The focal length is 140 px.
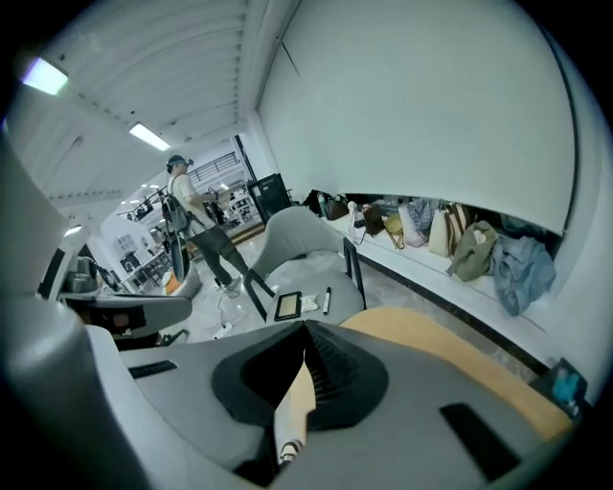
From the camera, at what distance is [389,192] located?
0.973 metres

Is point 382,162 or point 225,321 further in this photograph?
point 225,321

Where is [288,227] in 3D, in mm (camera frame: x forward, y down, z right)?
(800, -118, -93)

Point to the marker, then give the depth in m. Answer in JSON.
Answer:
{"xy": [327, 300], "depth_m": 0.590}

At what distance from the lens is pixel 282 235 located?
80.4 centimetres

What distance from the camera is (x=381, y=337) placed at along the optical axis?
0.380 m

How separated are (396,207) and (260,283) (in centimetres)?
112.8

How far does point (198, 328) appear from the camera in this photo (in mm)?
1272

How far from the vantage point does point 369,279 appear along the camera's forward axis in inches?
47.23

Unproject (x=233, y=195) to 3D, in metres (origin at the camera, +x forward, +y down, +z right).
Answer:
(4.193, -1.682, -2.296)

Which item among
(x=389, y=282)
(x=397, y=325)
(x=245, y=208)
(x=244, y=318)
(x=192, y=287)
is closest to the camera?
(x=397, y=325)

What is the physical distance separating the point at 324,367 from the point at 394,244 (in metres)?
0.987

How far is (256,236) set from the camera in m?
3.483

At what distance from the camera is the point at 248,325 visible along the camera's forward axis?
116.3 cm

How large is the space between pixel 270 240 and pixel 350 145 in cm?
104.7

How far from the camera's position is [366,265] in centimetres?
135.9

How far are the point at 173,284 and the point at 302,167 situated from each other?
8.312 ft

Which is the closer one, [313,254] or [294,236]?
[294,236]
